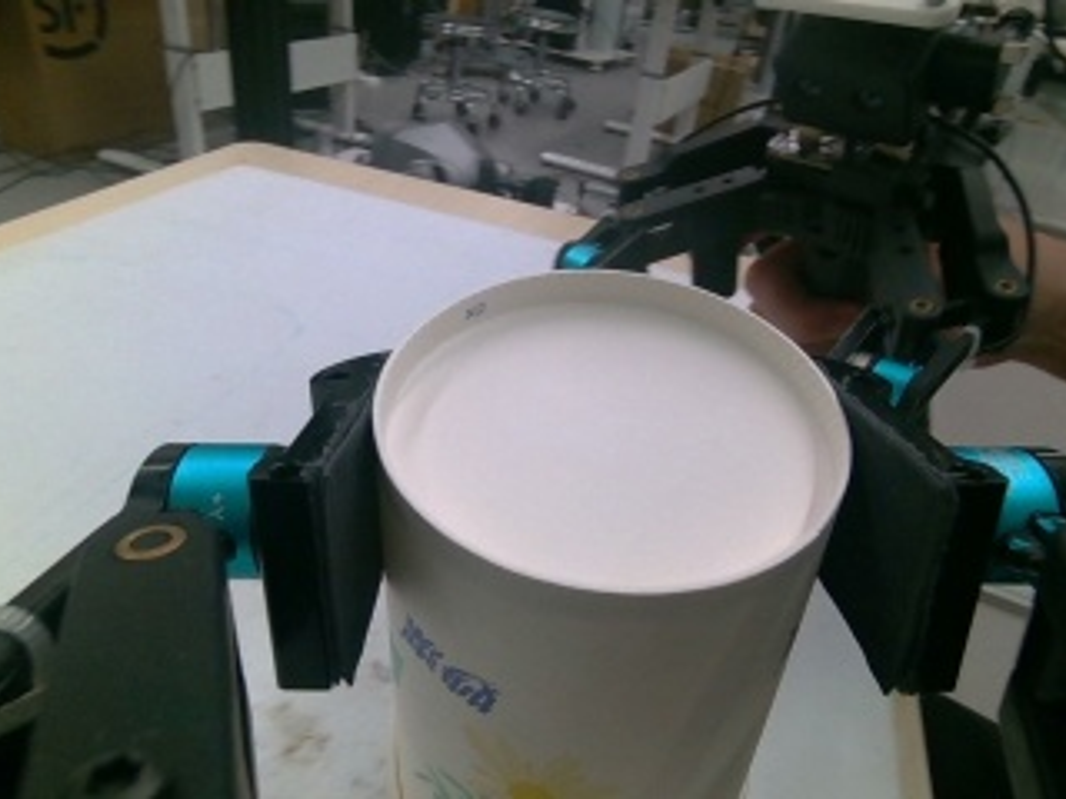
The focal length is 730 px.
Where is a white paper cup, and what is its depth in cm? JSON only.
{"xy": [611, 424], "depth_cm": 8.8}
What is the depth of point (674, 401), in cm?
9.1
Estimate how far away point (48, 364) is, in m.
0.344
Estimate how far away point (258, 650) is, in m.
0.234
